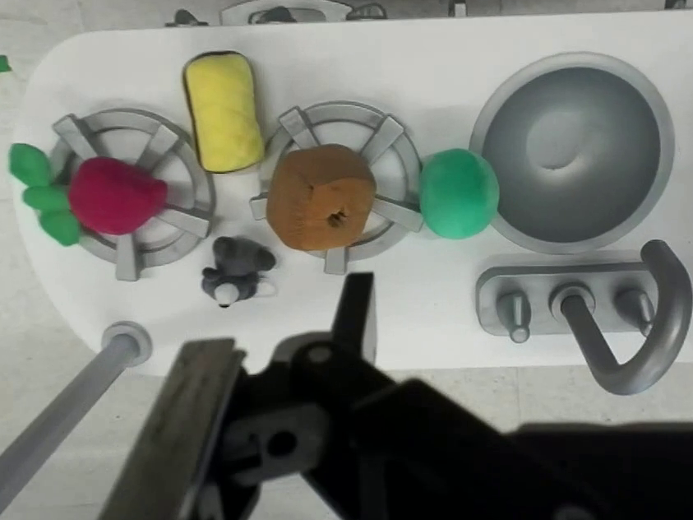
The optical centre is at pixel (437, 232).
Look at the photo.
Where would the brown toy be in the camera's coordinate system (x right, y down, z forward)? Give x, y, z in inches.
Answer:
(-3.1, -1.3, 16.4)
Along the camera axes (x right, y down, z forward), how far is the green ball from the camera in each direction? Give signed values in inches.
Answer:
(0.6, -1.6, 17.8)
